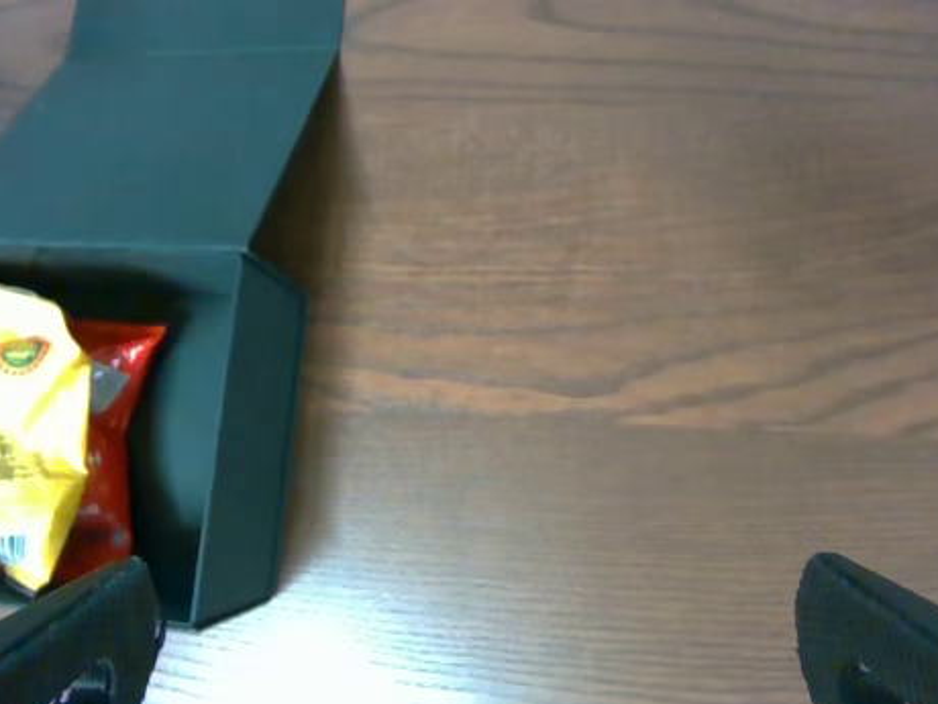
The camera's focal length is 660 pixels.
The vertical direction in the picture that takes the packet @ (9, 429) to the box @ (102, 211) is up.
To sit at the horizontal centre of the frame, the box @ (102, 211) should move right.
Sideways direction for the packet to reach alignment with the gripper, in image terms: right.
